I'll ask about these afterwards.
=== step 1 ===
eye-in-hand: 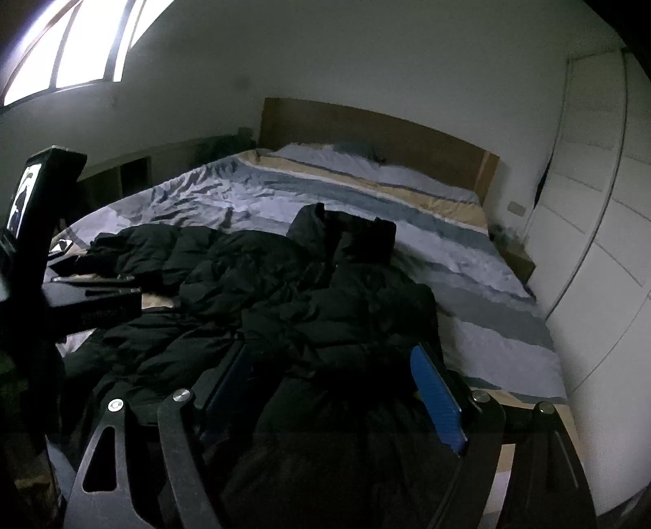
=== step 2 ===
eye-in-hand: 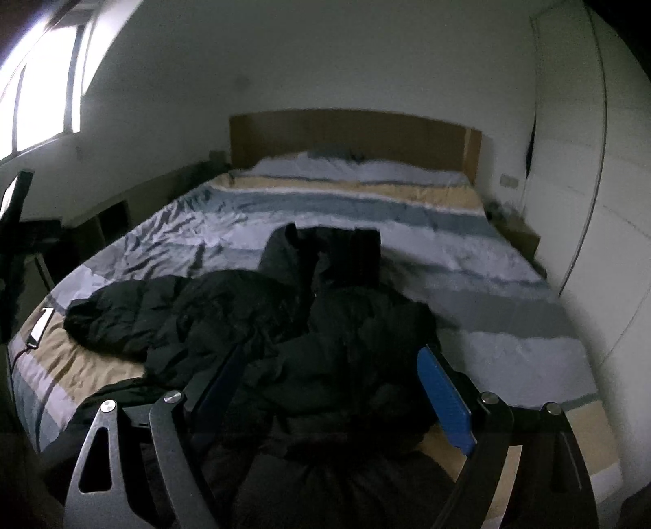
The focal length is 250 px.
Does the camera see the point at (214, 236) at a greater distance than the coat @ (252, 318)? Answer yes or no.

Yes.

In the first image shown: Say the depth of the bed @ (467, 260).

Roughly 0.878 meters from the viewpoint.

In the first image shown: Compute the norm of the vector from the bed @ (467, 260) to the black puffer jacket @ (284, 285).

approx 0.733 meters

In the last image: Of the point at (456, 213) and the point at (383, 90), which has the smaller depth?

The point at (456, 213) is closest.

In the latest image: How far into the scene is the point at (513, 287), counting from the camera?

It's 0.605 meters away.

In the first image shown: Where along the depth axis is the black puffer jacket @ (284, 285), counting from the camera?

0.505 meters.

